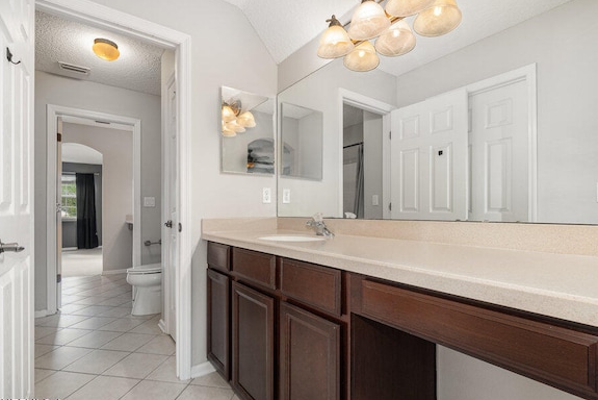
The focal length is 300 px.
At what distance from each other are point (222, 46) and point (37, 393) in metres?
2.33

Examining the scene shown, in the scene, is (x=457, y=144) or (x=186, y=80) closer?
(x=457, y=144)

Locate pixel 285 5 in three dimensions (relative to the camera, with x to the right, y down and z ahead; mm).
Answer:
(-89, -1260, 1954)

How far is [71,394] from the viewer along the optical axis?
1629mm

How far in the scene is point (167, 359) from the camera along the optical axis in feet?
6.68

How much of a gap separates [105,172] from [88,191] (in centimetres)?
390

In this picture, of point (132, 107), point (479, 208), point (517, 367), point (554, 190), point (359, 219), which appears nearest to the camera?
point (517, 367)

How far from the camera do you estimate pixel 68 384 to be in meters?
1.71

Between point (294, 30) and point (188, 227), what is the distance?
4.89ft

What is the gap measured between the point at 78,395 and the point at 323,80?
234 cm

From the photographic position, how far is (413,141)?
1.48 meters

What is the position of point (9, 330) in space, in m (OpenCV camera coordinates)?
(-1.02, 0.46, 1.04)

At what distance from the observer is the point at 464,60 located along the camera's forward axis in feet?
4.24

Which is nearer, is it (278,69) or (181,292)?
(181,292)

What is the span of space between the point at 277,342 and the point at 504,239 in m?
0.97

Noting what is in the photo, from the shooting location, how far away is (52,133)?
298 centimetres

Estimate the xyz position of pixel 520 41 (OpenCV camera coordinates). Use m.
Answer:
(0.81, -0.58, 1.12)

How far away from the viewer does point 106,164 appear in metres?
4.97

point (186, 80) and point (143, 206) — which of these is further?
point (143, 206)

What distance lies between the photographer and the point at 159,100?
12.3ft

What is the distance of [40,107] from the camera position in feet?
9.60

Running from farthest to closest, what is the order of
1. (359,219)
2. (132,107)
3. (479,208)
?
(132,107), (359,219), (479,208)

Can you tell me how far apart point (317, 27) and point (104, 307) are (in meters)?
3.26
